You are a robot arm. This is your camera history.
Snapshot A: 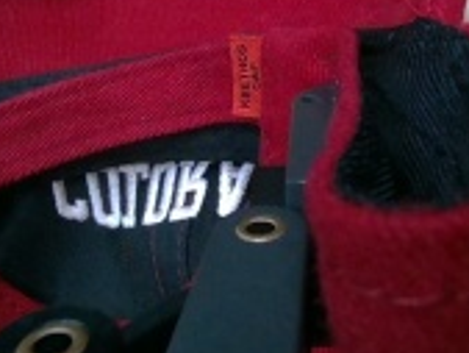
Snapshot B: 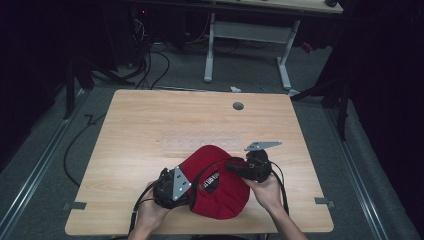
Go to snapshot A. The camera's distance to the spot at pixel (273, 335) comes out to 6 cm.
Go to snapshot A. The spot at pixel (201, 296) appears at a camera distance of 7 cm.
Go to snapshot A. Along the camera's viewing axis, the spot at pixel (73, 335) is 7 cm out.
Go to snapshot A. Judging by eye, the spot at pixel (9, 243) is 18 cm from the camera.
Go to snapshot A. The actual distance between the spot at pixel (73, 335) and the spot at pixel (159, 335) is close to 1 cm.
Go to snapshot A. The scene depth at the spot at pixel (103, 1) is 20 cm.
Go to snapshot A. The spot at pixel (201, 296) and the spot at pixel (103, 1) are 16 cm apart.
